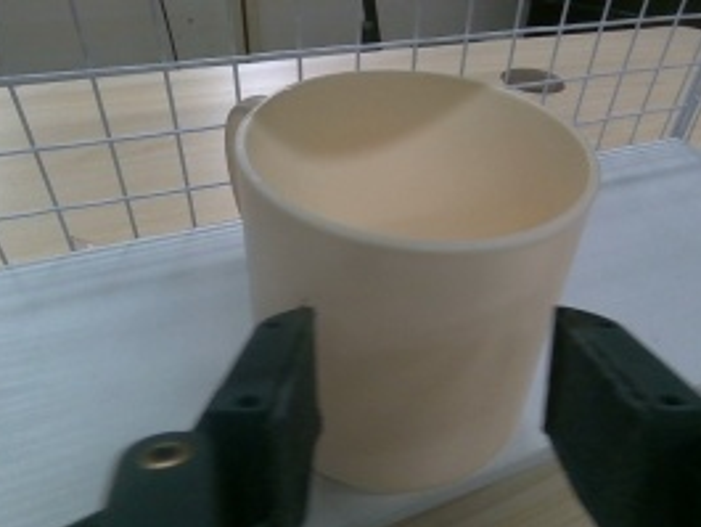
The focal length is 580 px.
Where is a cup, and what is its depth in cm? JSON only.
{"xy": [413, 266], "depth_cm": 8.9}
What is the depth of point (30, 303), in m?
0.21
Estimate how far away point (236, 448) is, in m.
0.07
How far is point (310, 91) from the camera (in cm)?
15.7
